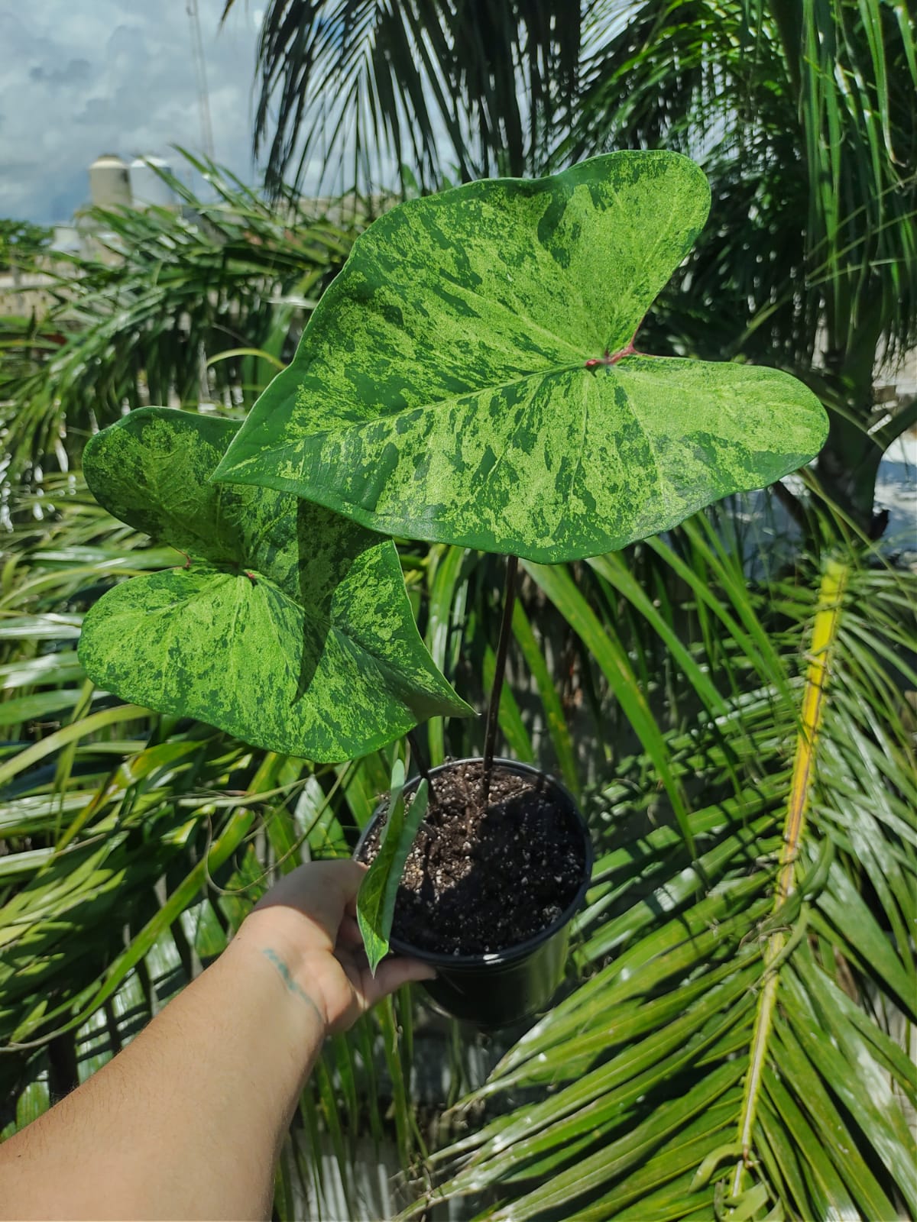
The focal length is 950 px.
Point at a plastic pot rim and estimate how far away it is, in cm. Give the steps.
Pixel: (535, 939)
Edges: (466, 965), (532, 765)
Size in pixels = sqrt((532 - 466)^2 + (965 - 765)^2) = 211 px
Actual size ≈ 12.4 cm
Distance = focal length * actual size / size in pixels = 950 * 12.4 / 211 = 55.8 cm
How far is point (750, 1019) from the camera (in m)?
0.613
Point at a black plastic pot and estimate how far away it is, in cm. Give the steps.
Pixel: (515, 964)
Edges: (486, 1026), (535, 769)
Size in pixels = sqrt((535 - 486)^2 + (1026 - 769)^2) = 262 px
Actual size ≈ 17.0 cm
Distance = focal length * actual size / size in pixels = 950 * 17.0 / 262 = 61.6 cm
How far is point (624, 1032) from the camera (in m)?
0.614
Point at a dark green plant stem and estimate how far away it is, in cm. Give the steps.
Pixel: (499, 671)
Edges: (484, 803), (513, 556)
Size in pixels = sqrt((513 - 484)^2 + (803 - 556)^2) = 249 px
Actual size ≈ 13.5 cm
Distance = focal length * actual size / size in pixels = 950 * 13.5 / 249 = 51.5 cm
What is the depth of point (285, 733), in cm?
39.8
